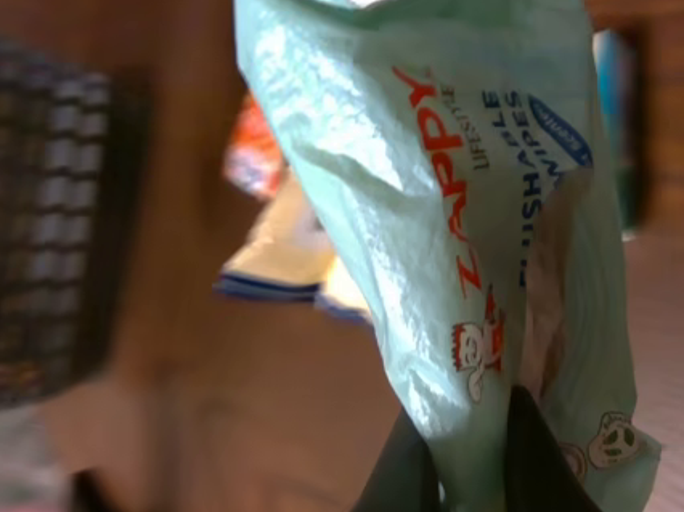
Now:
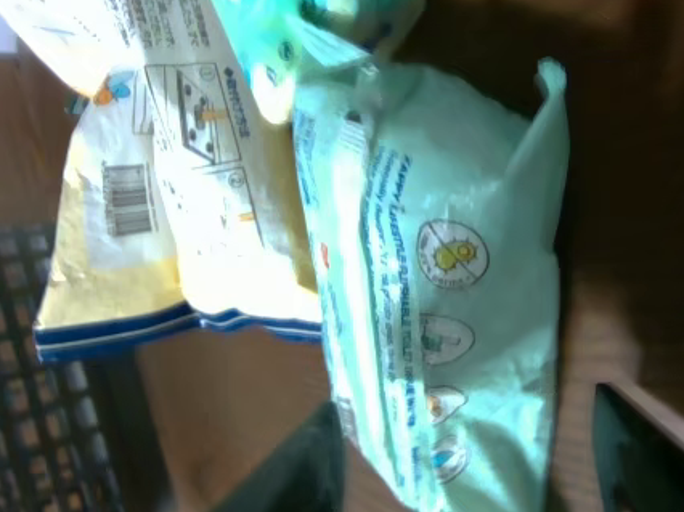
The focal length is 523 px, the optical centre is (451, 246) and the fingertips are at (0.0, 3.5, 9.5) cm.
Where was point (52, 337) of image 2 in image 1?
[235, 276]
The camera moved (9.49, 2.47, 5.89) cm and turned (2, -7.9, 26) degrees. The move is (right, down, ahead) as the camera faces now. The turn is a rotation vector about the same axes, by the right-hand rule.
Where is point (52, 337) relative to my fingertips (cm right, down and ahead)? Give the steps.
Match in image 1: (235, 276)
Lens distortion: small
With the camera's turn undone = (235, 276) rotated by (-2, 7.9, -26) degrees = (349, 365)
Parallax in x = 349 − 52 = 297 px
Pixels from centre = 349 − 451 = -102 px
Depth = (focal length × move right − pixels from centre × move ahead) / parallax = (523 × 9.49 − (-102) × 5.89) / 297 = (4963.27 − (-600.78)) / 297 = 5564.05 / 297 = 18.7 cm
Right of the camera ≈ -14.5 cm
Down from the camera ≈ 3.3 cm
From the fingertips = (right, down, depth) − fingertips = (-14.5, 3.3, 18.7) − (0.0, 3.5, 9.5) = (-14.5, -0.2, 9.2) cm
Between the fingers? no
